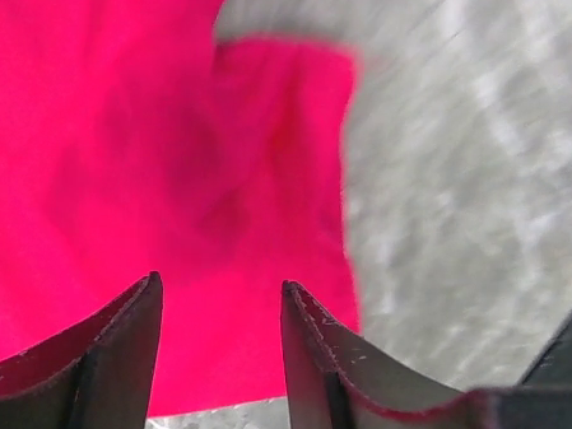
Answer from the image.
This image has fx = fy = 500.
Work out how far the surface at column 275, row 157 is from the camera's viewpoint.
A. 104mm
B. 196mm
B

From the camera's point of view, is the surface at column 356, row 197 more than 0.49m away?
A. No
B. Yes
A

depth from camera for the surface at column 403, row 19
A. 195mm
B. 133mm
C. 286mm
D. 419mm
A

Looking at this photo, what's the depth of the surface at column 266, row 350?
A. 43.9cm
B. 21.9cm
B

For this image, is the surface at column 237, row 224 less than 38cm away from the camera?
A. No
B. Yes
B

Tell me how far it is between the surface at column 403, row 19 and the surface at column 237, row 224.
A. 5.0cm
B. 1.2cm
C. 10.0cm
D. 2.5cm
C

